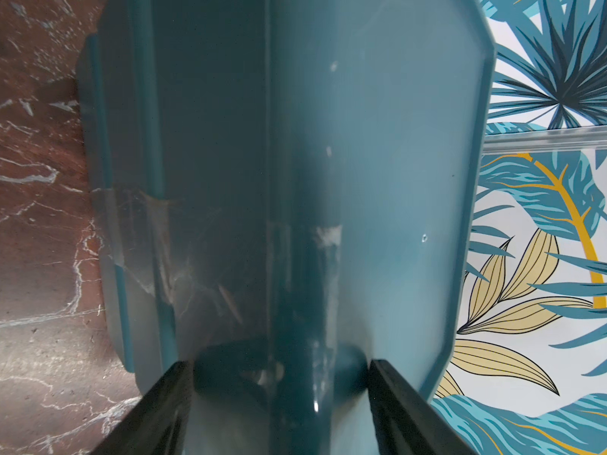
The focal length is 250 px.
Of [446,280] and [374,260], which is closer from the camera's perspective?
[374,260]

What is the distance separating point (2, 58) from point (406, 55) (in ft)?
0.799

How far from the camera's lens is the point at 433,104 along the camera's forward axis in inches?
4.34

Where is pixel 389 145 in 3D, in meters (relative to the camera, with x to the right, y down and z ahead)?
(0.027, -0.025, 0.085)

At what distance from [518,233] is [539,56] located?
13.52 inches

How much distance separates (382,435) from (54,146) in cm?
25.8

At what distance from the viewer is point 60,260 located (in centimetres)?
18.2

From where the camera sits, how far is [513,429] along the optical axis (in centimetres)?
55.6

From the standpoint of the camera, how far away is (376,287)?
0.091 m

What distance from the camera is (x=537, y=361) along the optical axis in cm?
56.5

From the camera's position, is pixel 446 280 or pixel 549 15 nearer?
pixel 446 280

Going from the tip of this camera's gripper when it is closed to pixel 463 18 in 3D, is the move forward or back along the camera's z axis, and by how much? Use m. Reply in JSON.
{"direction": "forward", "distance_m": 0.027}

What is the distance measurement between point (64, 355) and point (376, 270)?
259 mm

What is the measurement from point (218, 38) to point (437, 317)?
174 mm

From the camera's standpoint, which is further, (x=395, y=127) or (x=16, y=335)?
(x=16, y=335)

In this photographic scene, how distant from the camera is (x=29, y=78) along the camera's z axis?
15.6 centimetres

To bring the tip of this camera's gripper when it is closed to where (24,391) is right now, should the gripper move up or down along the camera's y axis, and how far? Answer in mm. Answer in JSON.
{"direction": "down", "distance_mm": 69}

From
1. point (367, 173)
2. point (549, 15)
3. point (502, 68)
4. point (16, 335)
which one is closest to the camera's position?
point (367, 173)

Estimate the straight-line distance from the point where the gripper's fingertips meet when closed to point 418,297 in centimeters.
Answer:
7.7

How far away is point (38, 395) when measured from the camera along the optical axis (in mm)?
182

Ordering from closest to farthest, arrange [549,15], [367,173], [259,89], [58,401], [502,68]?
[259,89]
[367,173]
[58,401]
[549,15]
[502,68]

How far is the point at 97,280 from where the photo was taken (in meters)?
0.202

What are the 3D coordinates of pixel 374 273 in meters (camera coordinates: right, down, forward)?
(0.023, 0.014, 0.089)

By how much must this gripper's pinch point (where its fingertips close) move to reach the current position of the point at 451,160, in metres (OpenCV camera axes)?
(0.086, -0.083, 0.046)

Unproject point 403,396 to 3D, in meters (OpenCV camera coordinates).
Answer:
(0.028, 0.045, 0.076)

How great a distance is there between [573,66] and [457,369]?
599 millimetres

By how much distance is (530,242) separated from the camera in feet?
2.054
